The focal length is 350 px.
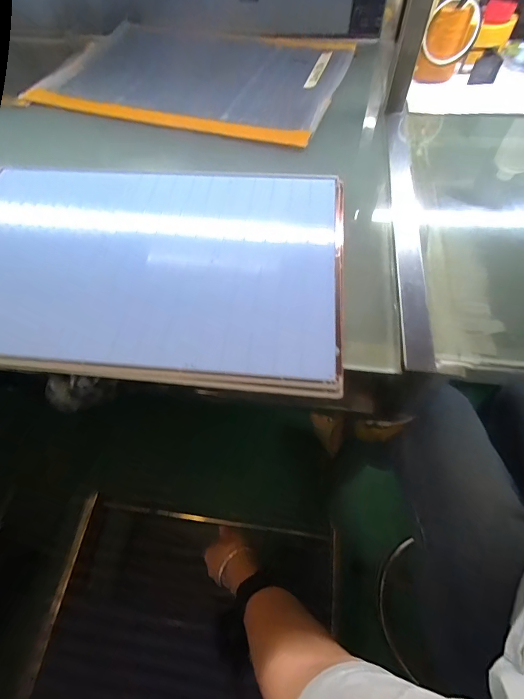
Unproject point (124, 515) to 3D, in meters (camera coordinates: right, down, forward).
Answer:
(-0.305, 0.368, 0.781)

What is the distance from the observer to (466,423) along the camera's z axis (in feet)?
1.586

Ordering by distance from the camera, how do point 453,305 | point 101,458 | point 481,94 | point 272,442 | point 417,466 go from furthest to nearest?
point 272,442 > point 101,458 > point 481,94 > point 417,466 > point 453,305

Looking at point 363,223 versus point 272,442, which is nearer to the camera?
point 363,223

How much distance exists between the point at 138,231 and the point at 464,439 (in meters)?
0.819

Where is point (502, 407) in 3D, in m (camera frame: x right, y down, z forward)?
(0.366, 0.088, 0.536)

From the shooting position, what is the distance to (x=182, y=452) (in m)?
0.913

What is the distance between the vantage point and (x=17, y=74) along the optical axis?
837 mm

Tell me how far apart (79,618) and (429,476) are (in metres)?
0.631

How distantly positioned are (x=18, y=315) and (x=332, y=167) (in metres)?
0.820

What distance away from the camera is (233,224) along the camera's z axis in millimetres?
769

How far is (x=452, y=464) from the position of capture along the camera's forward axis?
1.501ft

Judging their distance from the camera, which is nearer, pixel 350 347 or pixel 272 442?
pixel 350 347

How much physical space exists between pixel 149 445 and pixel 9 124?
2.349ft

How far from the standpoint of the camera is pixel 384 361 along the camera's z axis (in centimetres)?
34.9

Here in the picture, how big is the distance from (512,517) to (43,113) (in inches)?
37.07

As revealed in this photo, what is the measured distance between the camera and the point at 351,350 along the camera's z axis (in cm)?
35.4

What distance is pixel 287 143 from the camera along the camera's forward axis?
0.547m

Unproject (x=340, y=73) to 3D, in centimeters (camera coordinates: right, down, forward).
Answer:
(15.5, -54.6, 69.8)

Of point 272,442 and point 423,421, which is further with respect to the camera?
point 272,442

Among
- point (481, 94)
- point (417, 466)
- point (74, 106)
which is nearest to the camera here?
point (417, 466)

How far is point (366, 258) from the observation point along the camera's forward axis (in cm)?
90.2

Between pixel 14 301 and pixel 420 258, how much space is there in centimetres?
91.4
